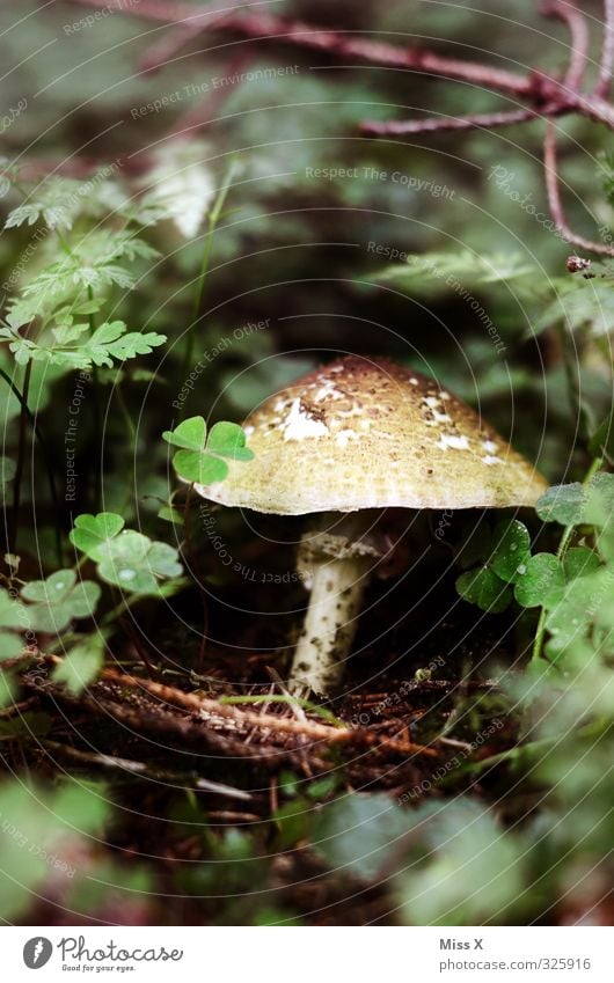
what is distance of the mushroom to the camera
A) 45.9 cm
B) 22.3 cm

B

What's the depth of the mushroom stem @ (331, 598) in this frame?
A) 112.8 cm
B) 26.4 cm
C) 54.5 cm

B

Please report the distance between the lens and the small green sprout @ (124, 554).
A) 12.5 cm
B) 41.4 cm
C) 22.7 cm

C

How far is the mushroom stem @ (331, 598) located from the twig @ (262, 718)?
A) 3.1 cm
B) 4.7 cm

B

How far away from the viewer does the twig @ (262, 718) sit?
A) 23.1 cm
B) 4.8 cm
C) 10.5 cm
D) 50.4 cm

A

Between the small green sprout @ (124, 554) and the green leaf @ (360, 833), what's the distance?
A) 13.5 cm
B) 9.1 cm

B

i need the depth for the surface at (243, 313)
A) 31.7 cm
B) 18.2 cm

A

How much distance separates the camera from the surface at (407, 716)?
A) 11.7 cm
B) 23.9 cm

B

